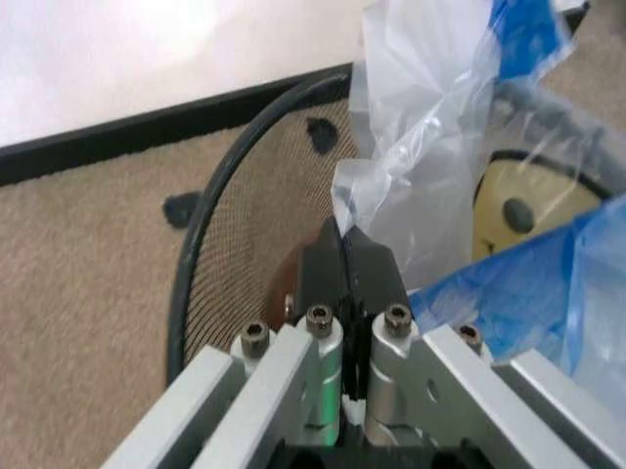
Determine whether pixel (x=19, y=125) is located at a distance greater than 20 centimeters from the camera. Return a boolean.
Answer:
true
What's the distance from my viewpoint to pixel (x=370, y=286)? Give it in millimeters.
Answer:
102 millimeters, roughly.
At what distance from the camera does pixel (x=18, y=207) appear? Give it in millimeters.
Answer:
I'd say 452 millimeters.
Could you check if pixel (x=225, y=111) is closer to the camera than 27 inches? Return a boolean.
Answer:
true
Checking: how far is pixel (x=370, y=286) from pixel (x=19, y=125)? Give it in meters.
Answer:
~0.533 meters
